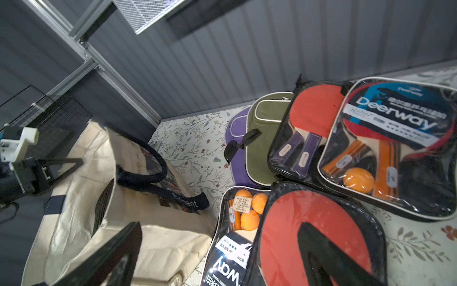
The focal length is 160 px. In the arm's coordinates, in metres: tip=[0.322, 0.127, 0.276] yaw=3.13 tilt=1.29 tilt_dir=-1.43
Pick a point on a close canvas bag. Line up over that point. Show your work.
Close canvas bag: pixel (176, 227)
Where the gripper would land: (294, 280)
Offset right in the picture: about -0.167 m
Offset up in the picture: about 0.067 m
Picture right, in the arm's axes = (cos(yaw), sin(yaw)) = (cos(3.13), sin(3.13)) = (-1.000, 0.012)
Picture up, in the arm's axes = (-sin(yaw), cos(yaw)) = (-0.012, -1.000)
Move = offset right * picture right + offset up * picture up = -0.167 * (-1.000, 0.012) + 0.067 * (-0.012, -1.000) = (0.166, -0.069) m
New position = tip + move = (0.322, 0.127) + (0.166, -0.069) = (0.488, 0.058) m
Distance to move = sqrt(0.166^2 + (-0.069)^2) = 0.180 m
Already lined up (within 0.02 m)? 0.180 >= 0.02, so no
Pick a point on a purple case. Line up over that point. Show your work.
Purple case: pixel (235, 130)
Where the gripper would land: (294, 280)
Offset right in the picture: about -0.081 m
Offset up in the picture: about 0.363 m
Picture right, in the arm's axes = (cos(yaw), sin(yaw)) = (cos(3.13), sin(3.13)) = (-1.000, 0.012)
Picture up, in the arm's axes = (-sin(yaw), cos(yaw)) = (-0.012, -1.000)
Move = offset right * picture right + offset up * picture up = -0.081 * (-1.000, 0.012) + 0.363 * (-0.012, -1.000) = (0.077, -0.364) m
New position = tip + move = (0.322, 0.127) + (0.077, -0.364) = (0.399, -0.237) m
Distance to move = sqrt(0.077^2 + (-0.364)^2) = 0.372 m
Already lined up (within 0.02 m)? 0.372 >= 0.02, so no
